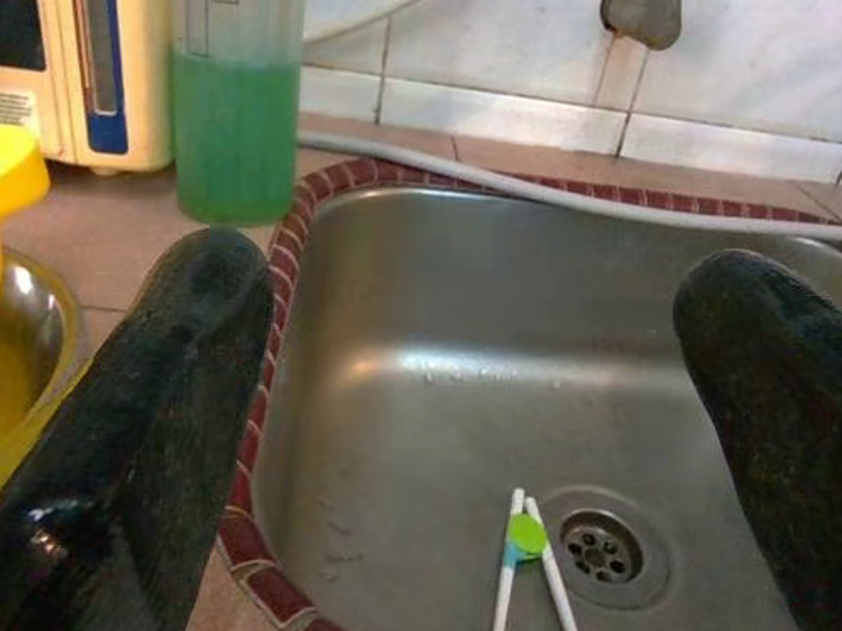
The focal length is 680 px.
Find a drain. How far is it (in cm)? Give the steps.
Pixel: (616, 564)
Edges: (590, 488), (630, 608)
Size in pixels = √((630 - 590)² + (608 - 488)²) = 126 px
Physical size ≈ 7.6 cm
Depth = focal length × physical size / size in pixels = 680 × 7.6 / 126 = 41.0 cm
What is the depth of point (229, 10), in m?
0.288
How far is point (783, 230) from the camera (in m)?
0.456
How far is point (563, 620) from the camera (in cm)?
35.1
